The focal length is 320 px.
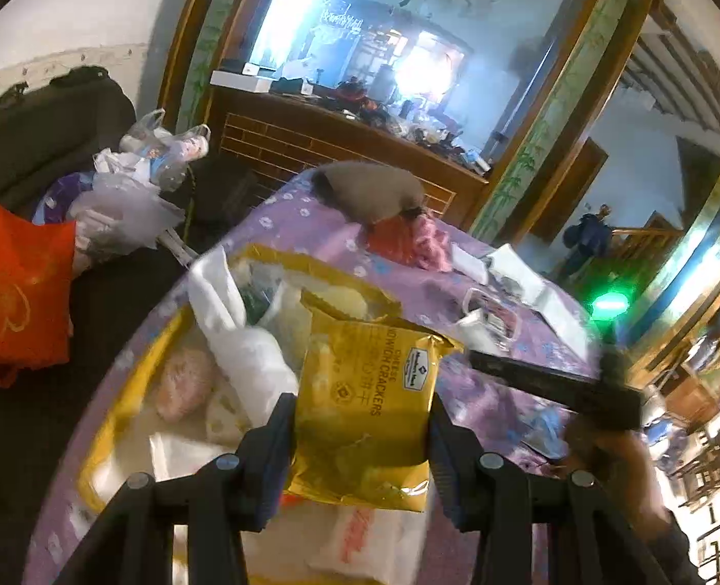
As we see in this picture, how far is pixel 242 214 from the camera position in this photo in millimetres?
1060

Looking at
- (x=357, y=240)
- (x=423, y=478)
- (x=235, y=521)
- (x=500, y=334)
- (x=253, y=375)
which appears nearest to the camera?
(x=235, y=521)

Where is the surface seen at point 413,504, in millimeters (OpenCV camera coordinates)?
(20, 77, 96)

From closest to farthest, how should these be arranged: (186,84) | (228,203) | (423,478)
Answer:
(423,478) → (228,203) → (186,84)

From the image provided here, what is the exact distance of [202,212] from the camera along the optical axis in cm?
92.6

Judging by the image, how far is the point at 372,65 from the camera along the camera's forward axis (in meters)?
1.090

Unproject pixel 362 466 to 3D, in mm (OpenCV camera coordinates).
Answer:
(1, 59, 97)

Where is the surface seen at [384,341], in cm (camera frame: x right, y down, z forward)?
(0.9, 1.7, 11.1)

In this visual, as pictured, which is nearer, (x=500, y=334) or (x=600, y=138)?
(x=500, y=334)

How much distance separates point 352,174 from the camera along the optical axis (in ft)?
1.737

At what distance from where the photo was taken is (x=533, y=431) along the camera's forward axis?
1.044ft

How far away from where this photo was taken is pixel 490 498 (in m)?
0.060

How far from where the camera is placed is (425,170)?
3.744ft

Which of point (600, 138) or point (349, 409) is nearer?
point (349, 409)

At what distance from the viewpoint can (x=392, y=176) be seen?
0.581m

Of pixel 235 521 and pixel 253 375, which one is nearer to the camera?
pixel 235 521

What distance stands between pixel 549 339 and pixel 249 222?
57.8cm

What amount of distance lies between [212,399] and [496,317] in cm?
39.8

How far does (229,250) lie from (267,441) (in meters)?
0.320

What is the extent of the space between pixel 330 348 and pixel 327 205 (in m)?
0.463

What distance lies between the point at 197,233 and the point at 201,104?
64.6 centimetres

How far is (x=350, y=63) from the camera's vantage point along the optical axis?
1.089m

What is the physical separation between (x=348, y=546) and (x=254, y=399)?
109mm
